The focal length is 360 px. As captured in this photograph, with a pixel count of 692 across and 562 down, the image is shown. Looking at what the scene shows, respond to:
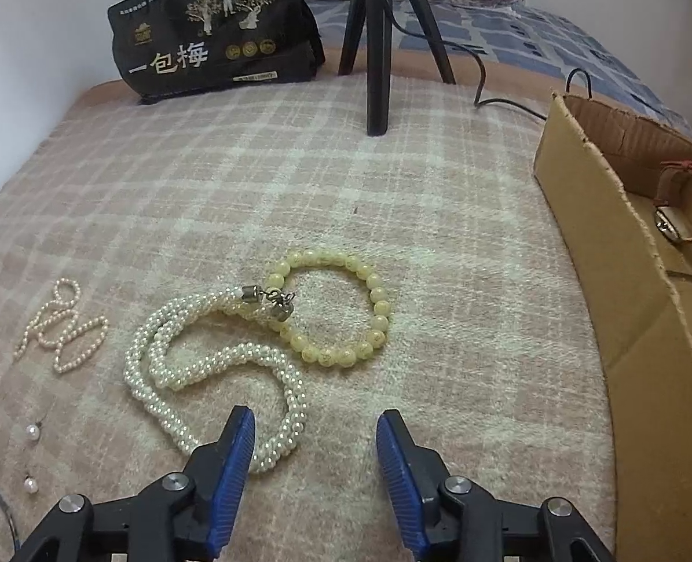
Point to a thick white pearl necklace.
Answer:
(215,371)

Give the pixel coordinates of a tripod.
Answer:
[377,36]

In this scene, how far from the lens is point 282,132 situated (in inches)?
10.16

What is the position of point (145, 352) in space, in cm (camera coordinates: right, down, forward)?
(-9.7, 3.3, 15.2)

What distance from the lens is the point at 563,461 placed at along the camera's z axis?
110 millimetres

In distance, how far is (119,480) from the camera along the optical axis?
0.373 ft

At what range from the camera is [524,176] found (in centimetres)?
21.3

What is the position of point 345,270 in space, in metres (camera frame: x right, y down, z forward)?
(0.000, -0.005, 0.173)

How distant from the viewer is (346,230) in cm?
18.8

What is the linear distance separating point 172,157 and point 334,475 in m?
0.26

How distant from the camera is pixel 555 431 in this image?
11.8cm

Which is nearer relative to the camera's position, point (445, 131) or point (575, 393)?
point (575, 393)

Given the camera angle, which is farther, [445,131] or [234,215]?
[445,131]

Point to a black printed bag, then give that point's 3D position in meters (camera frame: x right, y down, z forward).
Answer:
[215,41], at (-0.126, -0.254, 0.292)

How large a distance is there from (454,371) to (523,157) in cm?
17.8

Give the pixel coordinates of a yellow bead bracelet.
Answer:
(343, 319)

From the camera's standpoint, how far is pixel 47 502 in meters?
0.10

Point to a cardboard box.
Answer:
(592, 243)

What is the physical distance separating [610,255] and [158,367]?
209mm

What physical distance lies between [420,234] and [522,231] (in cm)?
6.1

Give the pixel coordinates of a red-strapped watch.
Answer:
(684, 204)

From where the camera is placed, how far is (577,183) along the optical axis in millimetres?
150

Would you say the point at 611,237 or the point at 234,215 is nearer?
the point at 611,237
